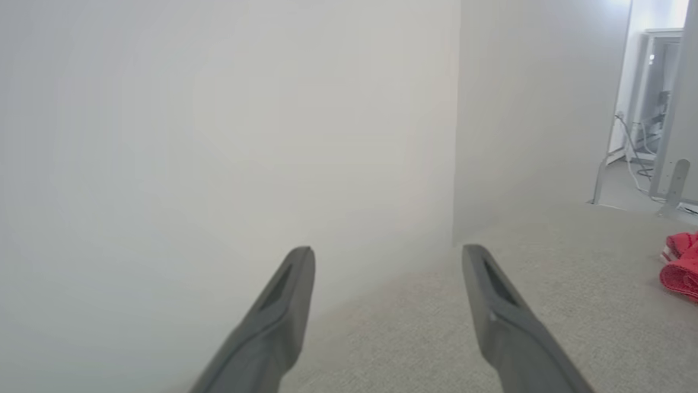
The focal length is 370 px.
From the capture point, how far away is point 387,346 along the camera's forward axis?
0.316m

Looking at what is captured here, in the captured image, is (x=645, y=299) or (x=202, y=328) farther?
(x=202, y=328)

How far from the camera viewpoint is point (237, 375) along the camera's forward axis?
68mm

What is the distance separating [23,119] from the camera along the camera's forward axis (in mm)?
321

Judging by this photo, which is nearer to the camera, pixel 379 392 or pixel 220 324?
pixel 379 392

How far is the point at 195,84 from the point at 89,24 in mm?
95

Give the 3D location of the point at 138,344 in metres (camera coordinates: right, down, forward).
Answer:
(-0.237, 0.167, 0.446)

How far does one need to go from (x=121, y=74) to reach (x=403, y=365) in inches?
13.86

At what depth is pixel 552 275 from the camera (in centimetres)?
37.1

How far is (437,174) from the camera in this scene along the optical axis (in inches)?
26.40

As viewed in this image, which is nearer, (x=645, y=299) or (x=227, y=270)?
(x=645, y=299)

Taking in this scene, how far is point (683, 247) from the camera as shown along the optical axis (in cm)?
37.4

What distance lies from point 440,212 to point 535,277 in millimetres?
329

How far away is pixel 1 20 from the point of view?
0.967ft

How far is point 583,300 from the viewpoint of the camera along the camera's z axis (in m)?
0.326

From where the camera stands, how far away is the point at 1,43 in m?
0.299

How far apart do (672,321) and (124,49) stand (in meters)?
0.537

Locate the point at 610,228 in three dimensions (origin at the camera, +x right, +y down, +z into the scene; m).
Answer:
(0.342, 0.042, 0.450)

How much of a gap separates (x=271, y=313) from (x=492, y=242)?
0.436m

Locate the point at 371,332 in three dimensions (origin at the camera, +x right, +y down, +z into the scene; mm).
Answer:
(20, 122, 338)

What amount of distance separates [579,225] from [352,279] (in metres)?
0.346
